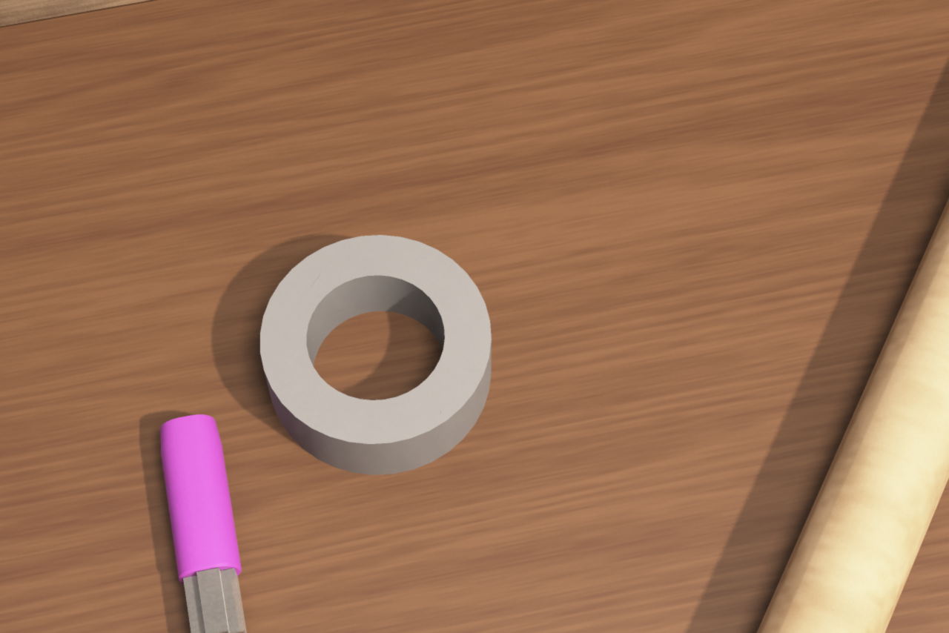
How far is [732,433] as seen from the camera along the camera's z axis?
1.499 ft

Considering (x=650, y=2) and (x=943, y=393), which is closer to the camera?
(x=943, y=393)

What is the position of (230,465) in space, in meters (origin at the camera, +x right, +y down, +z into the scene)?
(-0.057, 0.035, 0.454)

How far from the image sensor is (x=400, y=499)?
0.450 meters

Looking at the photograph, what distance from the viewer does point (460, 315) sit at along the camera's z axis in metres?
0.450

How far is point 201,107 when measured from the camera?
1.633ft

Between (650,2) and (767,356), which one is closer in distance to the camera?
(767,356)

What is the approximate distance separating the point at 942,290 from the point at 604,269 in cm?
8.2

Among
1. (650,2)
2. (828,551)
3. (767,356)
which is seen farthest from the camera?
(650,2)

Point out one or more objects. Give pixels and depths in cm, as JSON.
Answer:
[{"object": "plug", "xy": [202, 524], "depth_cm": 43.5}]

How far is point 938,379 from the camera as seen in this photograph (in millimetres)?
435

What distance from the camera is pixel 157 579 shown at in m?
0.442

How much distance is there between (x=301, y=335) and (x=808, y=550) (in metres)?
0.125

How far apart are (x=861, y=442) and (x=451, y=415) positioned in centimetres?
9.2

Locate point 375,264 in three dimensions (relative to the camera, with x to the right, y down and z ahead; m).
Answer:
(-0.023, -0.012, 0.456)

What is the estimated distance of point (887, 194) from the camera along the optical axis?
0.485m

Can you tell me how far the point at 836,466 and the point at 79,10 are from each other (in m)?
1.024

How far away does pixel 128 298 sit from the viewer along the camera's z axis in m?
0.474
